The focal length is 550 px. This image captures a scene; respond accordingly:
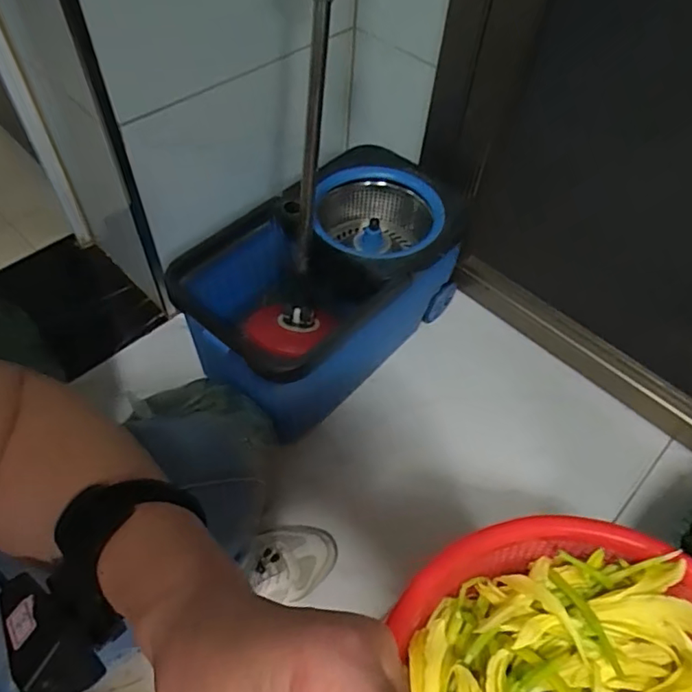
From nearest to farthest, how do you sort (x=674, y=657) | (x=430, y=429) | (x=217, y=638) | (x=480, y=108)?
(x=217, y=638) < (x=674, y=657) < (x=480, y=108) < (x=430, y=429)

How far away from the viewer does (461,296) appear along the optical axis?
104.2 cm

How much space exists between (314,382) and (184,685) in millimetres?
559

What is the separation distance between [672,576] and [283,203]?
0.653m

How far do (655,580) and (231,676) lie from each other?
30.7 cm

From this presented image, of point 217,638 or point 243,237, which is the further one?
point 243,237

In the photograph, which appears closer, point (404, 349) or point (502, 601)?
point (502, 601)

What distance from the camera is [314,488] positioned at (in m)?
0.893

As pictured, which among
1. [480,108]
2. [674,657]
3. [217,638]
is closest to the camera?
[217,638]

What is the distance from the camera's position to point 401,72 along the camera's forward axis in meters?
0.848

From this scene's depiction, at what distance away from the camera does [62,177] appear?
2.883ft

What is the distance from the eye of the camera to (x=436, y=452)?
2.978ft

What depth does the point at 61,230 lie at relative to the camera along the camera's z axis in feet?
3.206

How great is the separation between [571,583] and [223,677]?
0.924ft

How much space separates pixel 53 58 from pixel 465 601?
709 millimetres

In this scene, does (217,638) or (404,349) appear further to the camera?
(404,349)

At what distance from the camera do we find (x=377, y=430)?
915 millimetres

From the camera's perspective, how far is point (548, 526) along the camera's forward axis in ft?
1.273

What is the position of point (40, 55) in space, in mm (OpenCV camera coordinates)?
(-369, -350, 664)

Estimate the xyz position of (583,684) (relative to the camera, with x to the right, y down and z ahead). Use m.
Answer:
(0.148, 0.211, 0.345)

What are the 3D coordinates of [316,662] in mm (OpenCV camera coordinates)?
(-10, 103, 179)

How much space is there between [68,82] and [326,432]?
1.972 feet

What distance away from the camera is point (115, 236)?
95.4 centimetres
